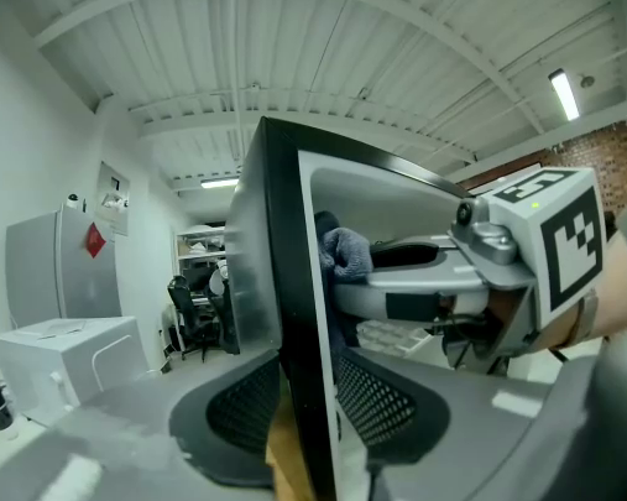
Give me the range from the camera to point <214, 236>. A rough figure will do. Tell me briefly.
Around 3.3 meters.
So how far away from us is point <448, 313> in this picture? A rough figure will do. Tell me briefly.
It's 0.1 meters away.
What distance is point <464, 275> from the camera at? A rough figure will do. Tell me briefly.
That's 0.1 meters.
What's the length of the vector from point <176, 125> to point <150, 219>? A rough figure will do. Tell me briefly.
About 1.3 meters apart.
